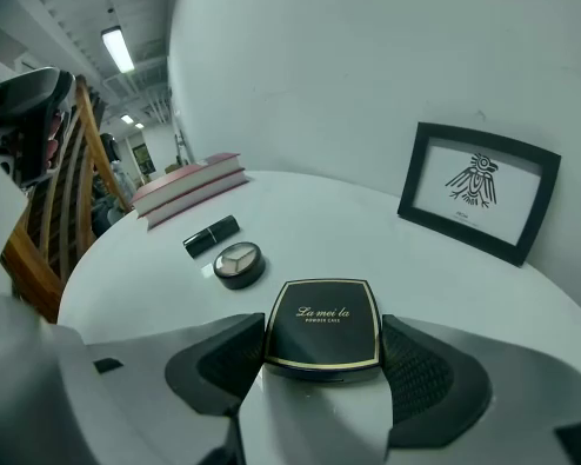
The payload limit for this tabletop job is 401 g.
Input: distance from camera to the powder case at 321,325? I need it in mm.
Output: about 91 mm
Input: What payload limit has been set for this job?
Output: The payload limit is 401 g.
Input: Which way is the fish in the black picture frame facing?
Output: The picture in the black frame shows a bird, not a fish.
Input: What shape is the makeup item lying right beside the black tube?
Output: Round, like a disc
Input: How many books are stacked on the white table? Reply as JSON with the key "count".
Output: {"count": 2}
